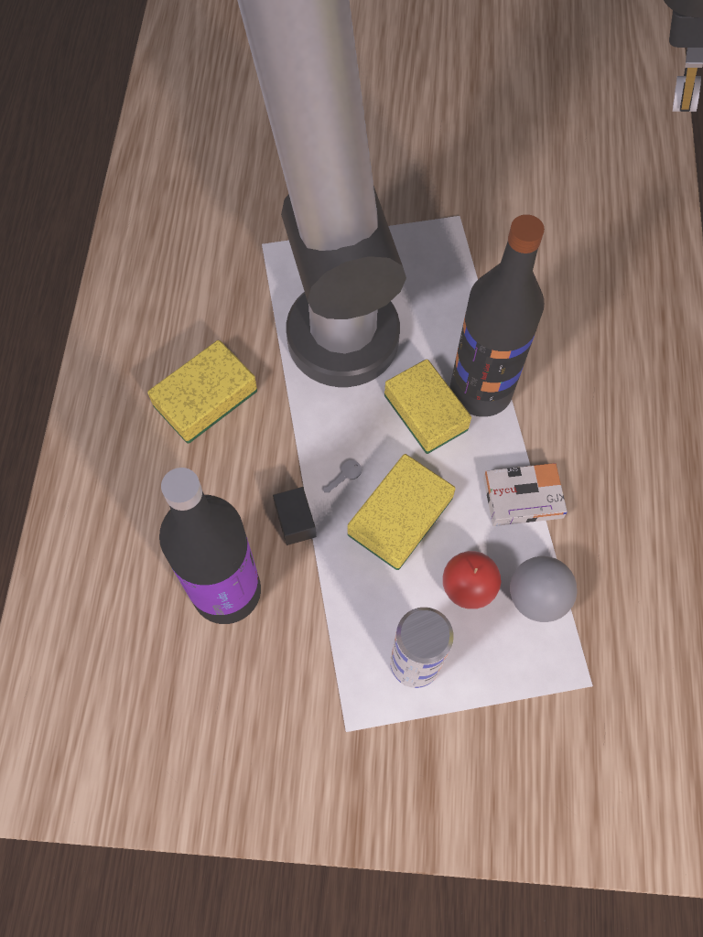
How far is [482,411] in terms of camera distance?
106.2 cm

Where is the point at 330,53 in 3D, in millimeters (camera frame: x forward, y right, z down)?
(672, -15, -307)

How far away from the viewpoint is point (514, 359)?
3.142 ft

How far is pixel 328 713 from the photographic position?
3.084 feet

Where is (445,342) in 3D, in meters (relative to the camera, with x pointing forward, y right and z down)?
(1.115, 0.115, -0.155)

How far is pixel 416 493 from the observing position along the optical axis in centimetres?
100.2

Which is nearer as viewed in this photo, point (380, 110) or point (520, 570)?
point (520, 570)

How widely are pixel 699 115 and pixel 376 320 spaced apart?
5.962 ft

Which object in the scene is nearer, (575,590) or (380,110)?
(575,590)

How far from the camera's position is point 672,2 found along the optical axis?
2.487 ft

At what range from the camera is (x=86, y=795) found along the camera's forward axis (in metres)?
0.907

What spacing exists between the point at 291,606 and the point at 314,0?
0.595 m

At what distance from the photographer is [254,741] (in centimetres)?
92.8

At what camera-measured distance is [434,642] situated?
832 millimetres

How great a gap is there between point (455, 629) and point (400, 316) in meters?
0.398

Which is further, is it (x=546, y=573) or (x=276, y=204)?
(x=276, y=204)

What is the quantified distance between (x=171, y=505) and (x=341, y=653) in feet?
1.056
